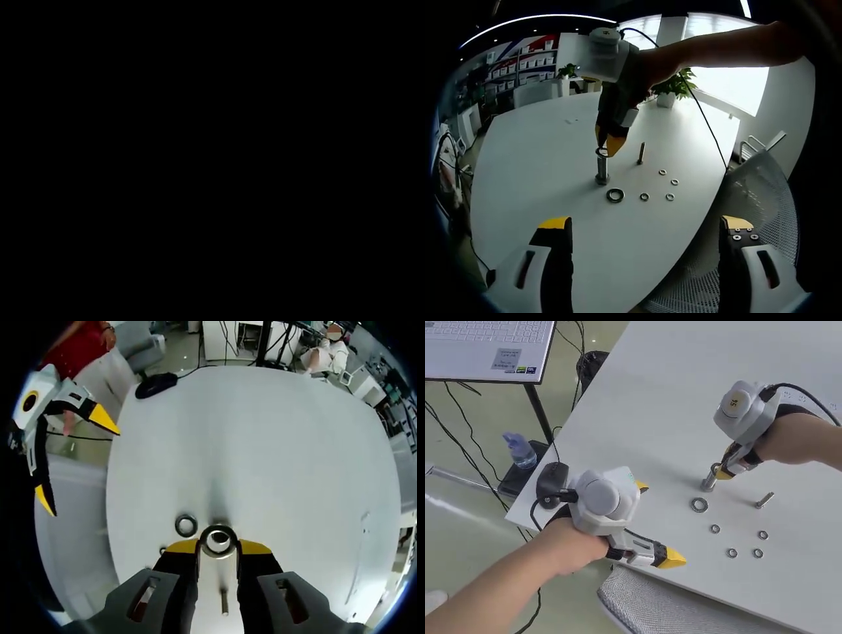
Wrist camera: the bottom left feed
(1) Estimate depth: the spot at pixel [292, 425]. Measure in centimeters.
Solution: Approximately 22.8 cm
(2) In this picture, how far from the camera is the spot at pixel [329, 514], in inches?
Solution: Approximately 7.4 in
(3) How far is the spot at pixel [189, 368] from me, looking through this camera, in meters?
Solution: Approximately 1.150 m
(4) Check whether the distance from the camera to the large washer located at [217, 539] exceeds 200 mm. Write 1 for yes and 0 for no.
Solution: 0
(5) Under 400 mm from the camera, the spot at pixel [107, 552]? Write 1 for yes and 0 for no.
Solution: 1
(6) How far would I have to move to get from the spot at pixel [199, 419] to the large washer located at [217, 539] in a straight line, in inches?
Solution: Approximately 8.1 in
